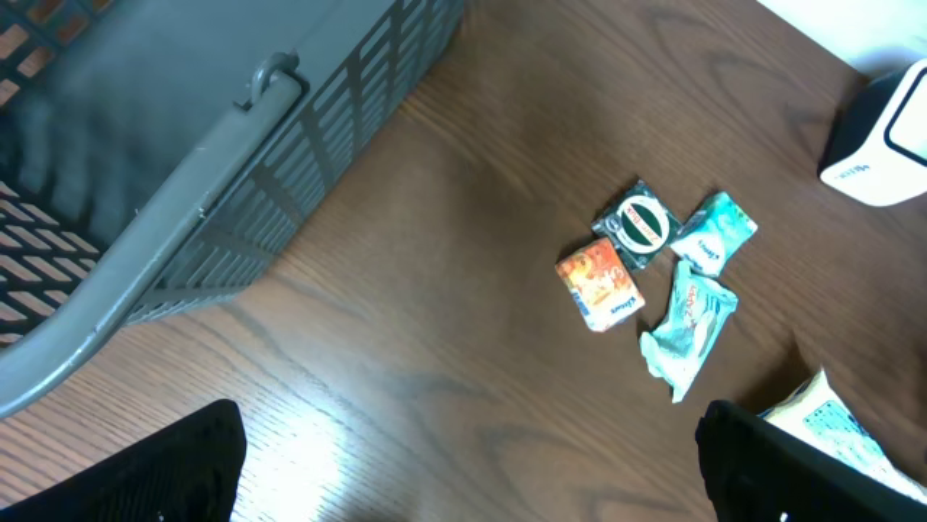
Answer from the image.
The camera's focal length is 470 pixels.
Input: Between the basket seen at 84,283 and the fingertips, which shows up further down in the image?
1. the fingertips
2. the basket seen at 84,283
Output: 1.
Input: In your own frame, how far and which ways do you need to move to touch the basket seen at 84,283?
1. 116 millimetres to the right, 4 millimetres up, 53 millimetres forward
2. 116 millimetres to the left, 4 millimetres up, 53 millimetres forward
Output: 2.
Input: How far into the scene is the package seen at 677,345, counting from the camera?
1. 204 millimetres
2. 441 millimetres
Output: 2.
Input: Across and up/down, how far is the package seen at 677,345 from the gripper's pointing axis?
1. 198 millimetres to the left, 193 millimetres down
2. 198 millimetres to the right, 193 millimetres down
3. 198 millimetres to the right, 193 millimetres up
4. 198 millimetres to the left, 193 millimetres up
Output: 2.
